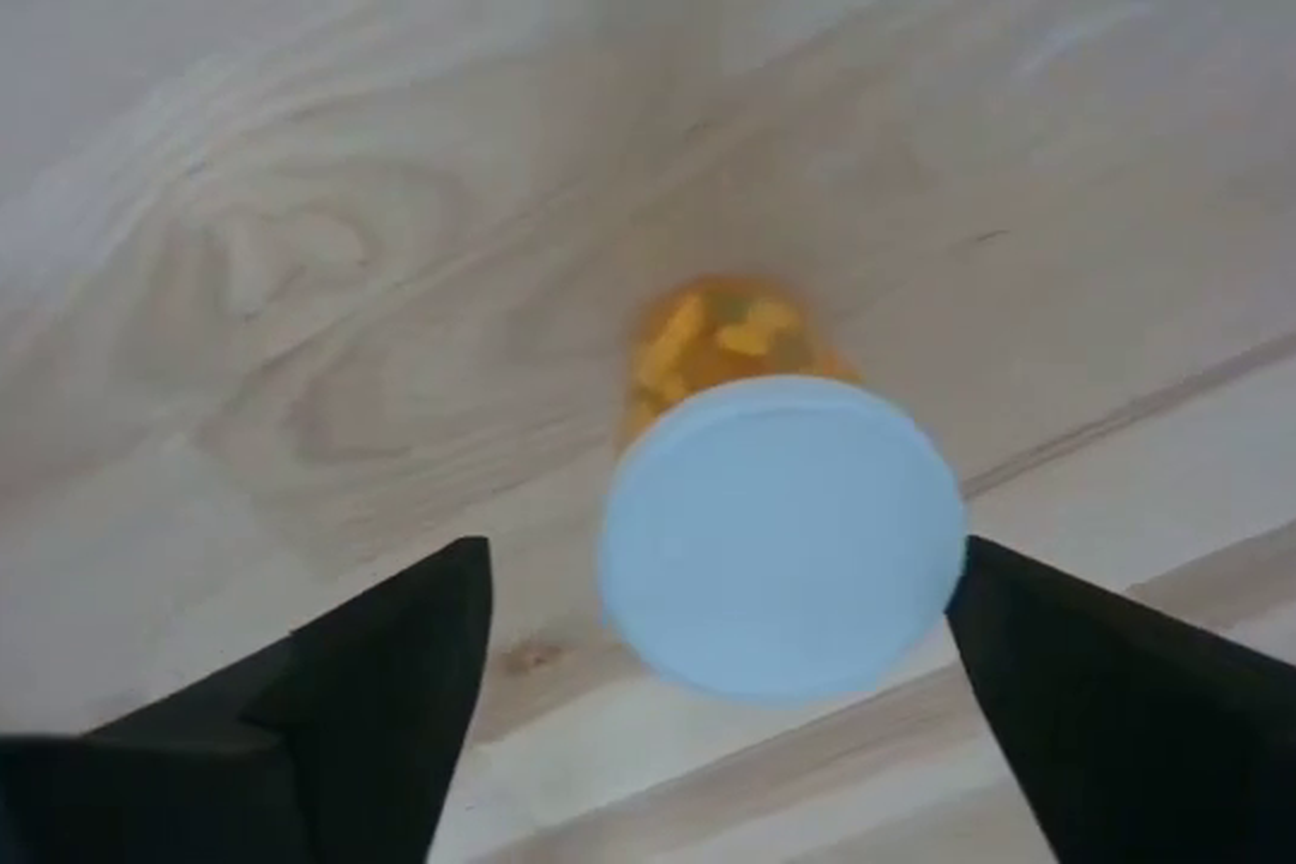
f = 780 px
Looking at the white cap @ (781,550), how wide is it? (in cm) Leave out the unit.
4.4
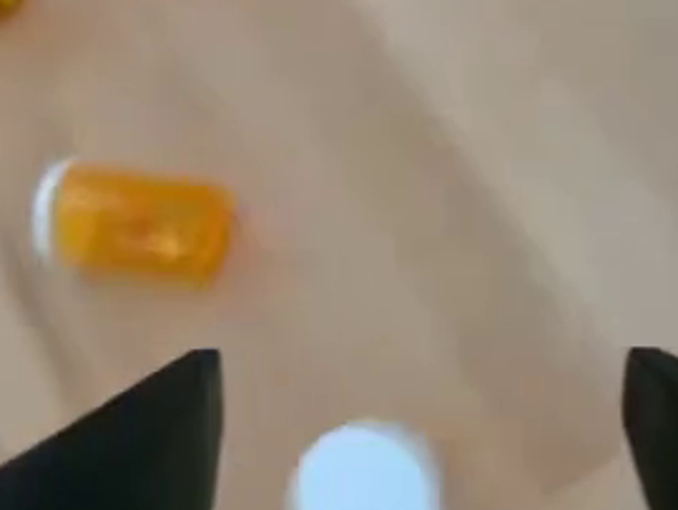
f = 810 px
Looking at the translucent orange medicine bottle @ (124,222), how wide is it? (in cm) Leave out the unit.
4.0
